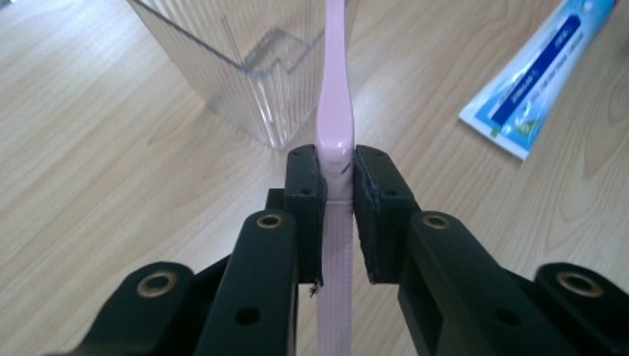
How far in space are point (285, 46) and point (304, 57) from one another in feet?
0.384

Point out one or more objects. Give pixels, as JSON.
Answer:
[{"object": "pink plastic toothbrush", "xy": [334, 111]}]

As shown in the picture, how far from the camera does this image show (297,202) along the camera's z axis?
0.081 meters

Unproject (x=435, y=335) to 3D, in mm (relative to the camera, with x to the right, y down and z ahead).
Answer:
(26, 34, 69)

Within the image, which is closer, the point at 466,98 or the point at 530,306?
the point at 530,306

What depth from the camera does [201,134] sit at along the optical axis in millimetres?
260

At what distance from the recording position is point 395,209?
80 mm

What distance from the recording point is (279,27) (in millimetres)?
293

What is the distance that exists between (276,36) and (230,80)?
5.47 inches

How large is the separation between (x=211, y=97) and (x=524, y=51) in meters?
0.250

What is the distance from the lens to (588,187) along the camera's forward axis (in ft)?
0.803

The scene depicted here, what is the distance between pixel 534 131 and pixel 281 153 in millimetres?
196

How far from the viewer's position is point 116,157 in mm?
254

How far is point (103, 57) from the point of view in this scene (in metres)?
0.283

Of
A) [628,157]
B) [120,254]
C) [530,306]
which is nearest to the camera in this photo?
[530,306]

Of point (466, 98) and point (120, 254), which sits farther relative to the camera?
point (466, 98)

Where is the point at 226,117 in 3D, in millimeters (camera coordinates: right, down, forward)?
(-70, -48, 256)

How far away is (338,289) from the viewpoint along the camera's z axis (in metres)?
0.101
